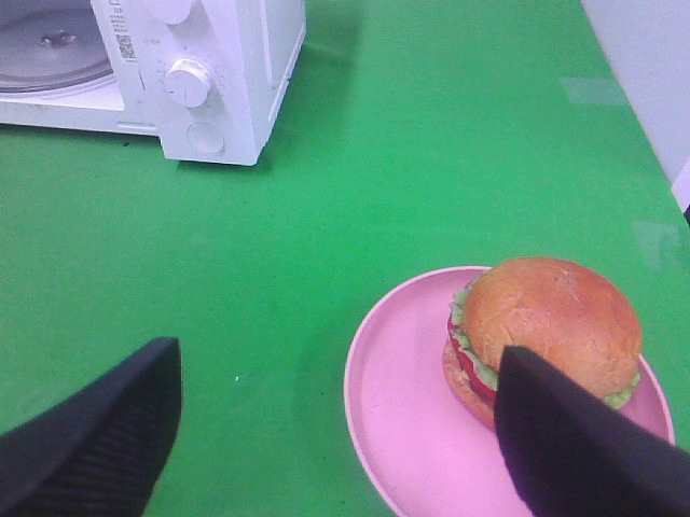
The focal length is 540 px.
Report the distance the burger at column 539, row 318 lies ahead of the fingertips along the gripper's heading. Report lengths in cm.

About 18.8cm.

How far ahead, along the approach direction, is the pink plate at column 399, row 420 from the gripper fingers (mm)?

It's 208mm.

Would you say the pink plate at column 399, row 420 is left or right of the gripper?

For the pink plate at column 399, row 420, it's right.

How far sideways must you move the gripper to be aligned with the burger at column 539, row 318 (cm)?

My estimate is 12.2cm to the right.

